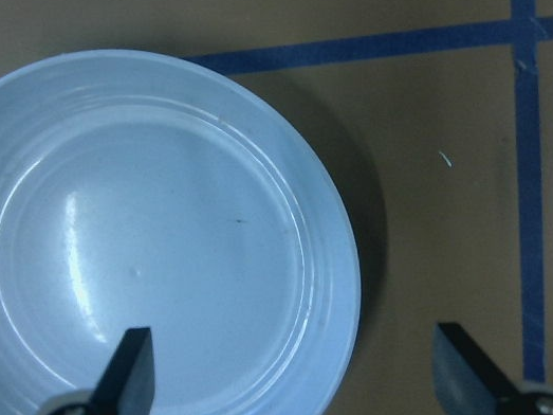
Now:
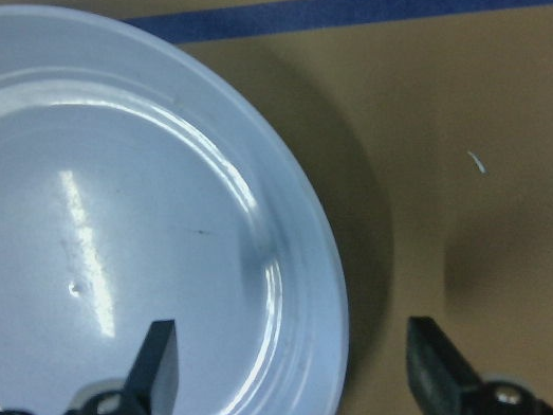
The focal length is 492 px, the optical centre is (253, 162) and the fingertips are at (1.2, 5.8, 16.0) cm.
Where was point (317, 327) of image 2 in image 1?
[333, 290]
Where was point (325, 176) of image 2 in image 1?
[335, 174]
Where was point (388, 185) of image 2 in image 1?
[382, 178]
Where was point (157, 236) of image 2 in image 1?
[203, 226]
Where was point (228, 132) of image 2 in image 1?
[263, 142]
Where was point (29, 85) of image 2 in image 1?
[100, 110]
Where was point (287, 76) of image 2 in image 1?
[303, 100]
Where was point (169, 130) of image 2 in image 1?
[214, 142]
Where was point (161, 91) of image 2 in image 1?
[209, 112]
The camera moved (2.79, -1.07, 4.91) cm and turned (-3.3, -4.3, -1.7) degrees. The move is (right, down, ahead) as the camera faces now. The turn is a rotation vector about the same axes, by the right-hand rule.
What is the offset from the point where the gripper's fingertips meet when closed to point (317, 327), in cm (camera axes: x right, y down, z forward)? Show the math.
In image 1: (333, 290)
Lens distortion: small
Corrected for the turn = (333, 290) rotated by (3.3, 4.3, 1.7) degrees = (367, 265)
Parallax in y = 265 - 327 = -62 px
Pixels from centre = 265 - 162 = 103 px
Depth = (focal length · move down - pixels from centre · move ahead) / parallax = (492 · (-1.07) - 103 · 4.91) / (-62) = (-526.44 - 505.73) / (-62) = -1032.17 / (-62) = 16.6 cm
Right of the camera = (x - centre x) · depth / focal length = (317 - 253) · 16.6 / 492 = 2.2 cm
Down from the camera = (y - centre y) · depth / focal length = (327 - 162) · 16.6 / 492 = 5.6 cm
From the fingertips = (right, down, depth) - fingertips = (2.2, 5.6, 16.6) - (1.2, 5.8, 16.0) = (1.0, -0.2, 0.6) cm
Would the fingertips close on that exact spot? maybe
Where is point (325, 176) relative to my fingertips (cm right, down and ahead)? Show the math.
In image 1: (335, 174)
Lens distortion: small
Corrected for the turn = (335, 174) rotated by (3.3, 4.3, 1.7) degrees = (374, 149)
Parallax in x = 374 - 325 = 49 px
Pixels from centre = 374 - 253 = 121 px
Depth = (focal length · move right - pixels from centre · move ahead) / parallax = (492 · 2.79 - 121 · 4.91) / 49 = (1372.68 - 594.11) / 49 = 778.57 / 49 = 15.9 cm
Right of the camera = (x - centre x) · depth / focal length = (325 - 253) · 15.9 / 492 = 2.3 cm
Down from the camera = (y - centre y) · depth / focal length = (176 - 162) · 15.9 / 492 = 0.5 cm
From the fingertips = (right, down, depth) - fingertips = (2.3, 0.5, 15.9) - (1.2, 5.8, 16.0) = (1.1, -5.3, -0.1) cm
Would the fingertips close on that exact spot? no
